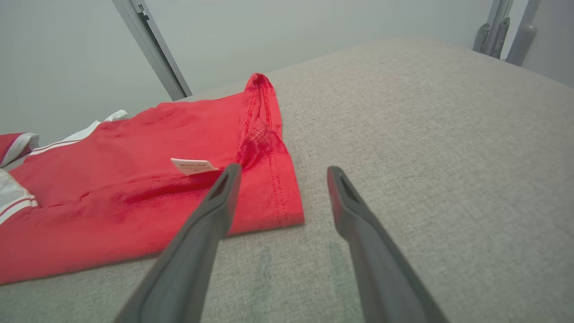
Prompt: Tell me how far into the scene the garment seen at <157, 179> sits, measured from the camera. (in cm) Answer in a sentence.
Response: The estimated depth of the garment seen at <157, 179> from the camera is 18.4 cm.

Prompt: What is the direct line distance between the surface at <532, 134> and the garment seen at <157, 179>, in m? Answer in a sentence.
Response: Between the surface at <532, 134> and the garment seen at <157, 179>, the distance is 0.318 m.

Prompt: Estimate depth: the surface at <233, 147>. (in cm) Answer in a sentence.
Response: Seen from the camera, the surface at <233, 147> lies at a depth of 22.3 cm.

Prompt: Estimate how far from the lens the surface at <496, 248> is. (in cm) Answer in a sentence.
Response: The surface at <496, 248> has a depth from the camera of 12.5 cm.

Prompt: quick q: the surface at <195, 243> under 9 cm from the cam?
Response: Yes

